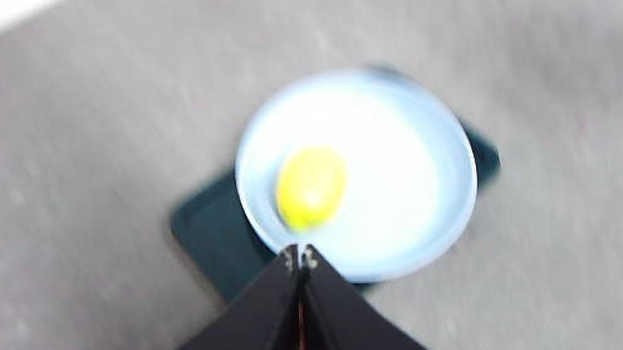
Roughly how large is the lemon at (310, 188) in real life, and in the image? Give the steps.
Actual size: about 6.6 cm
Endpoints: (310, 147), (310, 227)
Size in the image = 227 - 147 = 80 px
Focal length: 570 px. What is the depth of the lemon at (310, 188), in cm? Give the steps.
Distance = focal length * actual size / size in the image = 570 * 6.6 / 80 = 47.0 cm
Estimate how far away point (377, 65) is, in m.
0.601
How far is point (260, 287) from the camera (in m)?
0.106
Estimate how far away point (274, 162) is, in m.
0.518
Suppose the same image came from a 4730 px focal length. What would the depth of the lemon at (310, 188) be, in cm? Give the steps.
Distance = focal length * actual size / size in the image = 4730 * 6.6 / 80 = 390.2 cm
